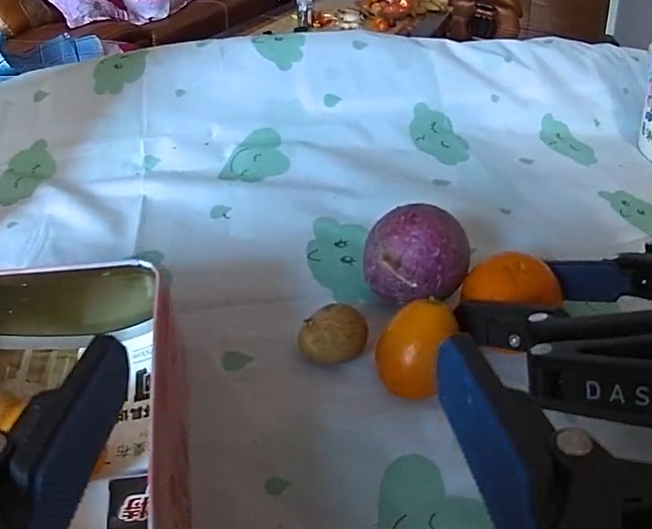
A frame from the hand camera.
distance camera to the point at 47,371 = 0.200m
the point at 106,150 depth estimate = 0.335m
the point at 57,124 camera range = 0.333m
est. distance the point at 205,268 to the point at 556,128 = 0.330m
